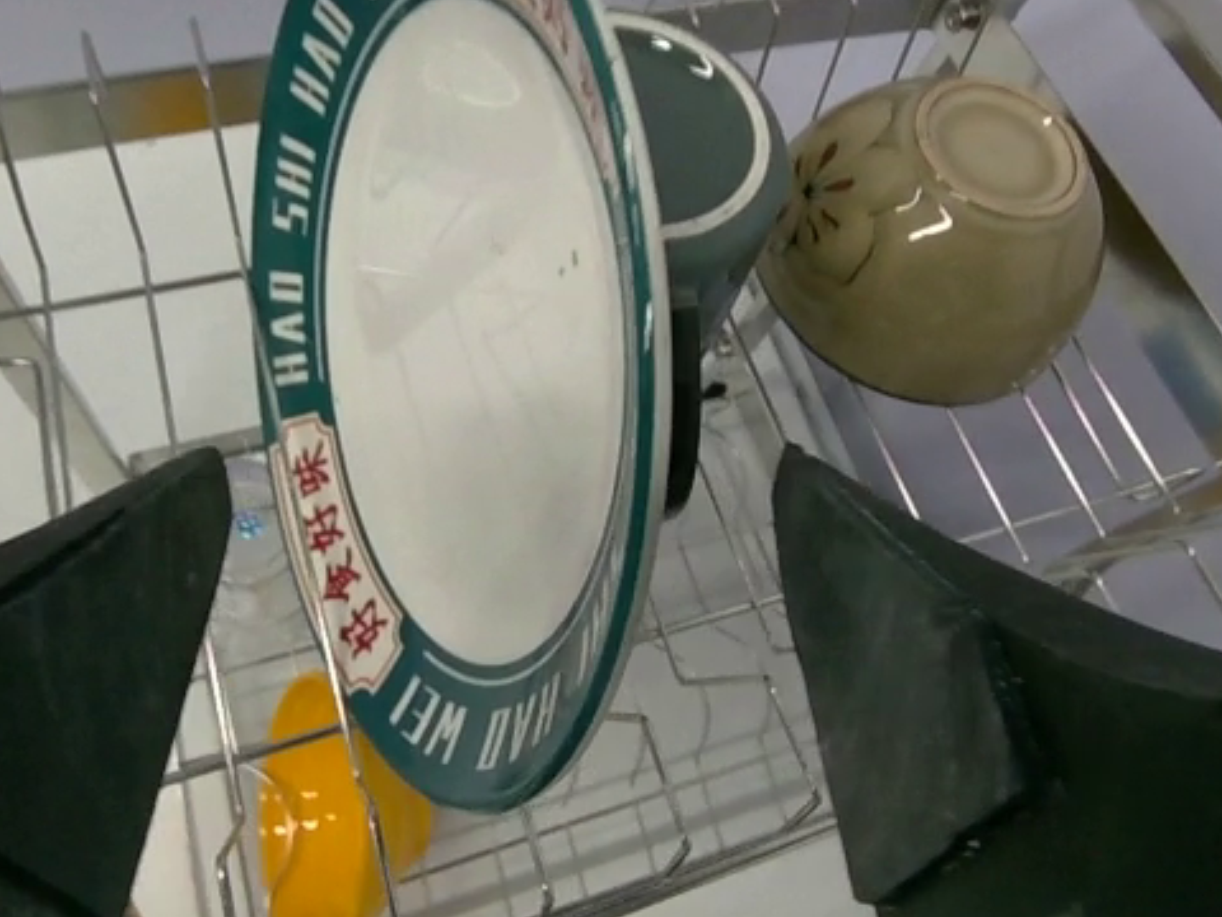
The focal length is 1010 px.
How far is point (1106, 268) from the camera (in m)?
0.341
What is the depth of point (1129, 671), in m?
0.069
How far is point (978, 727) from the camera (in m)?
0.081
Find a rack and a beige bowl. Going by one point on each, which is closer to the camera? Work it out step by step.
Rack: at (67, 215), depth ≈ 69.0 cm
Beige bowl: at (933, 255), depth ≈ 28.4 cm
Compare the depths: 28.4 < 69.0
Closer to the camera: beige bowl
